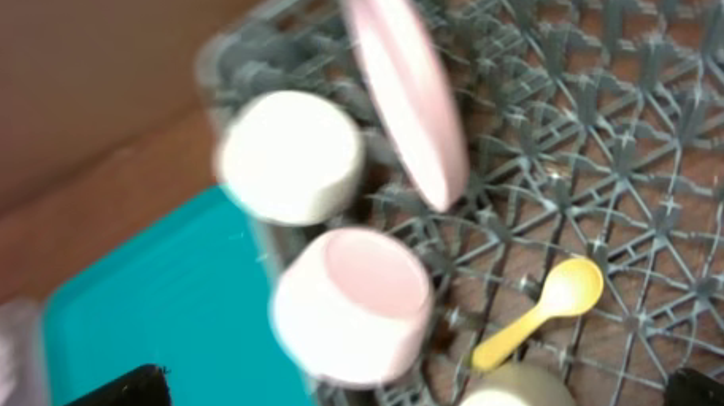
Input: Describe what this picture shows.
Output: A slightly blurry close view of a grey dish rack holding pale cups, a pink item standing upright and a small yellow utensil, with a flat teal surface beside it.
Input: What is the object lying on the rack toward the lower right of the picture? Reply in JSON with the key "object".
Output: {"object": "yellow spoon"}
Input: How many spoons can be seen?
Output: Just one
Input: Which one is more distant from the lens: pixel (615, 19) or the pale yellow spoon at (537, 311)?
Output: pixel (615, 19)
